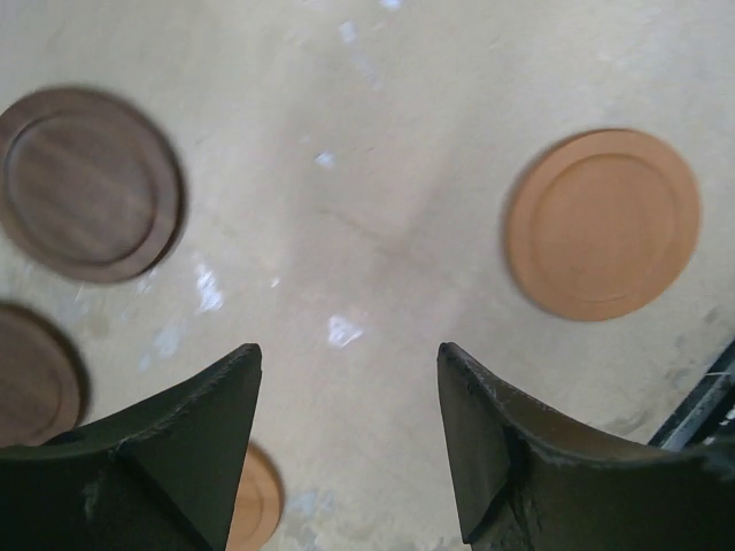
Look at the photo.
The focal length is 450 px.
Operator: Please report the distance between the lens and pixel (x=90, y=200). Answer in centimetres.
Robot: 20.5 cm
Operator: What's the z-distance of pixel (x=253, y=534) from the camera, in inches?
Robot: 10.1 in
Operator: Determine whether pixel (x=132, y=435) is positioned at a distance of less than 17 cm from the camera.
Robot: yes
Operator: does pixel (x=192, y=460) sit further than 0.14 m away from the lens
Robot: no
